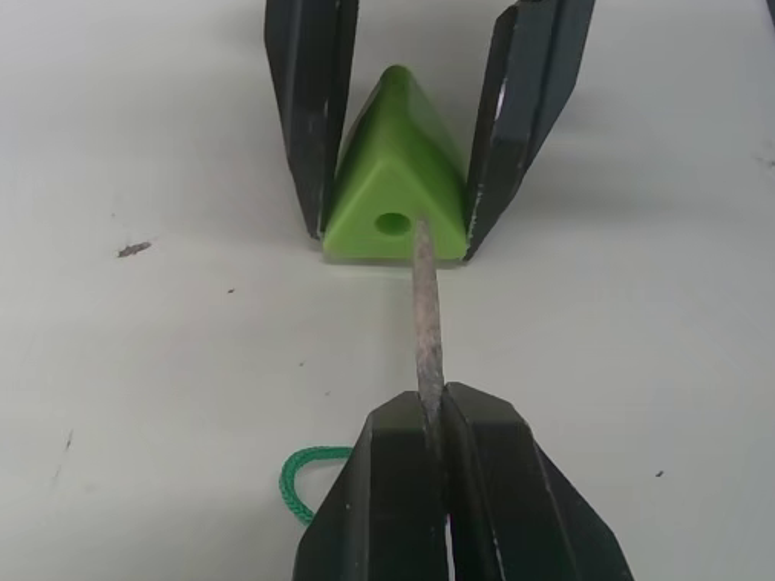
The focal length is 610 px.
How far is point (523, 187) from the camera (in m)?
0.141
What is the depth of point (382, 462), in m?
0.071
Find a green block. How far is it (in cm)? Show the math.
Location: (402, 177)
Opposite edges: (394, 259), (397, 67)
Span in the image = sqrt((397 - 394)**2 + (259 - 67)**2) = 192 px
Actual span ~ 4.0 cm
Distance = focal length * actual span / span in the image = 610 * 4.0 / 192 = 12.7 cm
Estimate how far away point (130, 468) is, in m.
0.112
